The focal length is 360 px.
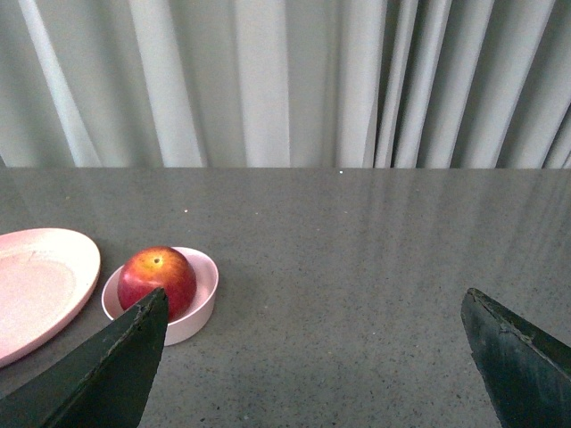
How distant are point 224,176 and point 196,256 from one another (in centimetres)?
31.1

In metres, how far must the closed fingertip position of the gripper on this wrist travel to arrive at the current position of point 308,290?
0.341

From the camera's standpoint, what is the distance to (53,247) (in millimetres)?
493

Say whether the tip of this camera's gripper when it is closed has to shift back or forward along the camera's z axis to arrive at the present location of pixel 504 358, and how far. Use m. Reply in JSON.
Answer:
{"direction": "back", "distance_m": 0.018}

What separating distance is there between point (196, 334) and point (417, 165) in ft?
1.836

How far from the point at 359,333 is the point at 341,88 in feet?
1.469

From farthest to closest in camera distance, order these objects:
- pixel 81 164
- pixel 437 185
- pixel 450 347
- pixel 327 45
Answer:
1. pixel 81 164
2. pixel 437 185
3. pixel 327 45
4. pixel 450 347

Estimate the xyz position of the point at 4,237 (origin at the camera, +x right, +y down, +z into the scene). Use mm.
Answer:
(-393, 27, 492)

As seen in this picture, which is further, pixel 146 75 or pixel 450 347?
pixel 146 75

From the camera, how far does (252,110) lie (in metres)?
0.671

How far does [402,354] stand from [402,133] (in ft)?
1.500

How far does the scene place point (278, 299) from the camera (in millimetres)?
422

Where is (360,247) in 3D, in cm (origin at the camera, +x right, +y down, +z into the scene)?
(10.7, 4.2, 50.7)

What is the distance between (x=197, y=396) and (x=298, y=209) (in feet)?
1.133

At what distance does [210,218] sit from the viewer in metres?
0.577

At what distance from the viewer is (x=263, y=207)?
60.5 centimetres

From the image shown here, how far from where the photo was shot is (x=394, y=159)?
727 millimetres

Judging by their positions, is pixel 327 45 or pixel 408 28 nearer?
pixel 408 28

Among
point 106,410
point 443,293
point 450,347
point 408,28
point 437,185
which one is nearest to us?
point 106,410

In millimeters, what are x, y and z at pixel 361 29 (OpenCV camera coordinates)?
(122, -303, 567)

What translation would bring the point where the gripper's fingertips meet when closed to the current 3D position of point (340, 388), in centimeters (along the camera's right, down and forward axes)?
(4.2, 13.4, 22.5)

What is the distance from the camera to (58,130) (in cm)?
72.1

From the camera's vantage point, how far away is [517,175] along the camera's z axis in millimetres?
716

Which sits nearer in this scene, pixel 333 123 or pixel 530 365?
pixel 530 365

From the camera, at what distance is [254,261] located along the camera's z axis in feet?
1.576

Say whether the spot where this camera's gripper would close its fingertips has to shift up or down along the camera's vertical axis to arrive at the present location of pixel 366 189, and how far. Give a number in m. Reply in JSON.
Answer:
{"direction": "up", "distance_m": 0.077}

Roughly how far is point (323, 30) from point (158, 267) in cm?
48.0
